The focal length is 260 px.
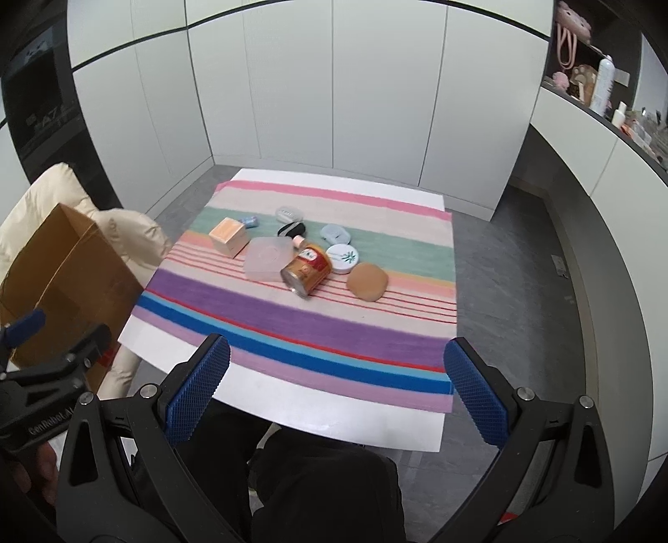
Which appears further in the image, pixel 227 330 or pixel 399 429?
pixel 227 330

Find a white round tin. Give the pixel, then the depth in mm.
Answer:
(342, 259), 424 mm

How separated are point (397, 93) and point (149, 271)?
1105mm

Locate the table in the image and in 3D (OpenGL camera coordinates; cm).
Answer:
(292, 418), at (-5.3, -19.6, -28.0)

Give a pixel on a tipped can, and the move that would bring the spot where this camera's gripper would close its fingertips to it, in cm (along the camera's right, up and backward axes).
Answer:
[307, 270], offset (-4.0, 2.7, -23.7)

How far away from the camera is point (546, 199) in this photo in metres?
1.337

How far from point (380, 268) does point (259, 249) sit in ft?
0.666

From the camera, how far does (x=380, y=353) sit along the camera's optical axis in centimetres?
33.6

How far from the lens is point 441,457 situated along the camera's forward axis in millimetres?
578

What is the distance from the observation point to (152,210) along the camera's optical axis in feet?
3.914

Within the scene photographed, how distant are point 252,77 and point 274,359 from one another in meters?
1.336

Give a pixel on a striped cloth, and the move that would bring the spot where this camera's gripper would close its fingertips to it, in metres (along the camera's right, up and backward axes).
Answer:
(292, 326), offset (-0.062, -0.055, -0.234)

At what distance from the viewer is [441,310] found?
0.378 m

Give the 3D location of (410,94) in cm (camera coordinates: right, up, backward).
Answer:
(32.0, 71.5, -89.0)

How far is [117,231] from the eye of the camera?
1.463ft

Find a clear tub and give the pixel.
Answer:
(267, 259)

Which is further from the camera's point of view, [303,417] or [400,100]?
[400,100]

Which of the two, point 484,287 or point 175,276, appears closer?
point 175,276

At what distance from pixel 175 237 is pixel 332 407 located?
3.978 feet

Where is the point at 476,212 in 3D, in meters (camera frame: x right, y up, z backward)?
(0.749, 0.268, -1.197)

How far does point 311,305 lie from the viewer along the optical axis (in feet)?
1.264

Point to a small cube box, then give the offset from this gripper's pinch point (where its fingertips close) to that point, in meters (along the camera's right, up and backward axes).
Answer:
(228, 236), offset (-0.185, 0.082, -0.288)

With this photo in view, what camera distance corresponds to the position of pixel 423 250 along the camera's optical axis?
0.459m
